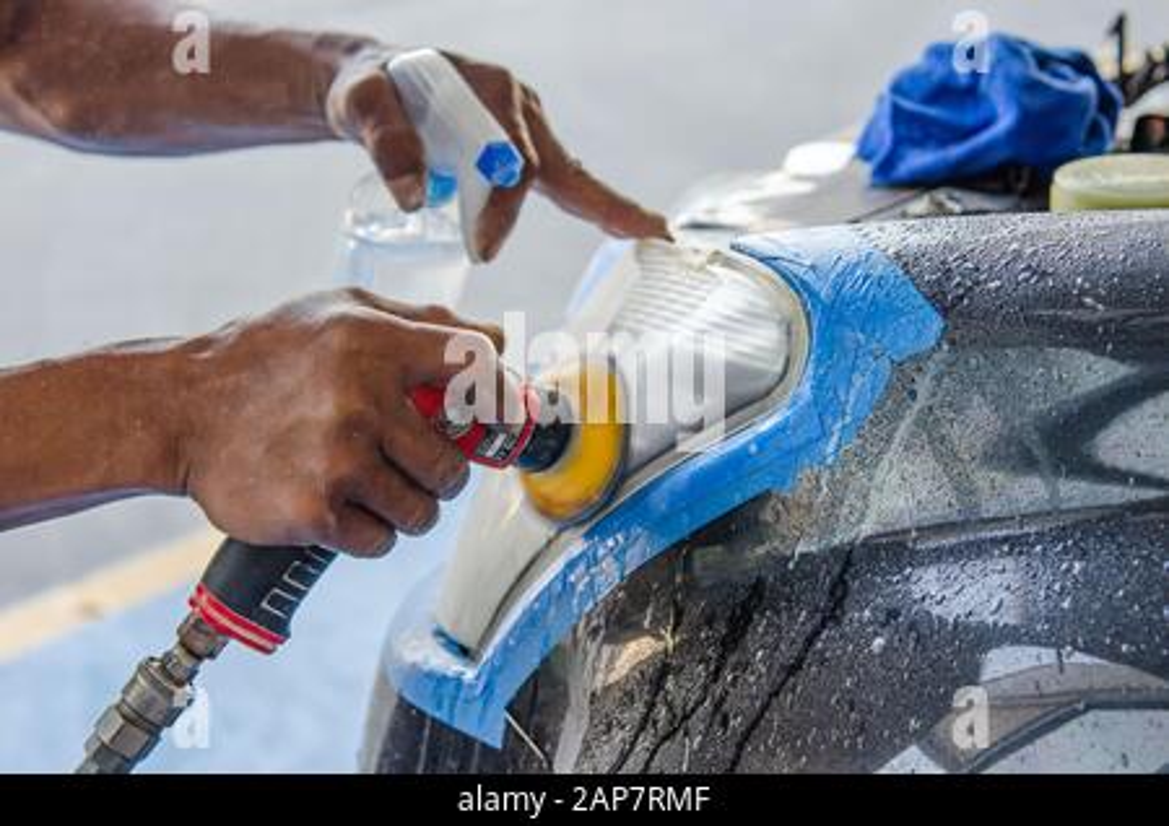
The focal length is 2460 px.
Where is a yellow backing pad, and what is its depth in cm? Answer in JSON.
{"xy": [583, 448], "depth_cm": 127.7}
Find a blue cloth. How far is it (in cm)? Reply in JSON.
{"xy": [988, 112], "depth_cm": 168.5}
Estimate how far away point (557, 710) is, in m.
1.31
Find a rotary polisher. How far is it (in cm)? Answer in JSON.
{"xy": [287, 575], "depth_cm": 123.4}
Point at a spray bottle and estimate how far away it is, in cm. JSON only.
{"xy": [450, 190], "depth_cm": 154.4}
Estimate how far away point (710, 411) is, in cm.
128.0
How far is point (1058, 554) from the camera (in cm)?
118.0
